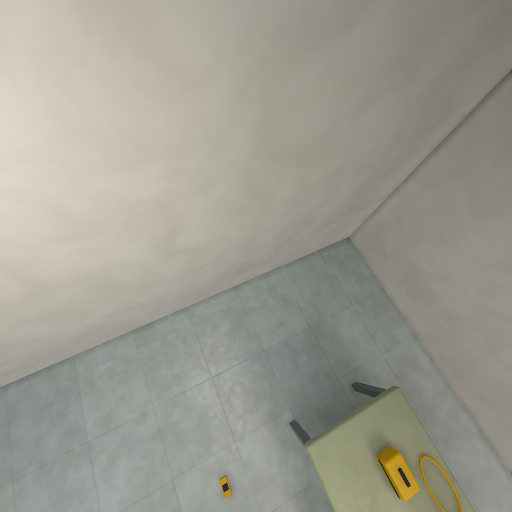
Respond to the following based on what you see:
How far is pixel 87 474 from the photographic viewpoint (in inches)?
78.66

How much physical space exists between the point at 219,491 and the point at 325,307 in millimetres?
2001

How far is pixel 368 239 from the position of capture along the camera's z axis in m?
2.811

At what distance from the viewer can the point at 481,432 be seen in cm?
235.3

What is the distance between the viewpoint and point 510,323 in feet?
5.739

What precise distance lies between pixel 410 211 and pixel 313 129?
5.509 ft

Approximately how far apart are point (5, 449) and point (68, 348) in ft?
3.302

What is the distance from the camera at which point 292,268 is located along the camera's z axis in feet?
9.504

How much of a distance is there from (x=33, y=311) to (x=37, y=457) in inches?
69.70

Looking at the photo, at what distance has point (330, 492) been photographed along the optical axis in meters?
1.505

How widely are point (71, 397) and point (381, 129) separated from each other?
3.345 metres

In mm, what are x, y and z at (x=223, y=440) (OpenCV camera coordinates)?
(-308, 1749, 2164)

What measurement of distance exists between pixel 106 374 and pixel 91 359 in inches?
8.96

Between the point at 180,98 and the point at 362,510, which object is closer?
the point at 180,98

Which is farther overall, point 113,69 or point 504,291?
point 504,291

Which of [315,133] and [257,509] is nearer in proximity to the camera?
[315,133]

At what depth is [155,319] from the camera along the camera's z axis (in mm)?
2507

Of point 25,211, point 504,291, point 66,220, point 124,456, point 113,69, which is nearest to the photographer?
point 113,69

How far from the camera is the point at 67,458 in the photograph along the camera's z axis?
6.656 ft

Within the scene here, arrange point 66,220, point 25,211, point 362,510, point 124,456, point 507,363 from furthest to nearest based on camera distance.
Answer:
point 124,456 > point 507,363 > point 362,510 > point 66,220 > point 25,211

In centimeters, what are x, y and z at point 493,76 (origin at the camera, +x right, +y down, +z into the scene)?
(131.6, -99.4, 126.4)

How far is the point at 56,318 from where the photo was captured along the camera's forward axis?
58.32 inches

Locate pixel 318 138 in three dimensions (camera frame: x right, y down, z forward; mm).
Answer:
(293, -551, 1071)
